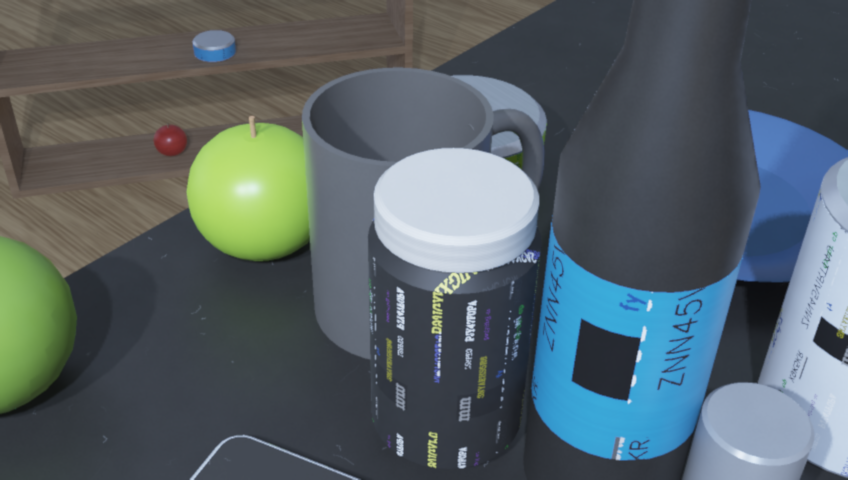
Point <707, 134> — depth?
It's 0.269 m away.

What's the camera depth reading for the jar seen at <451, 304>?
That's 0.324 m.

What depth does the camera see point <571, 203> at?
Somewhere near 0.293 m.

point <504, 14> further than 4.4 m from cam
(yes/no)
no

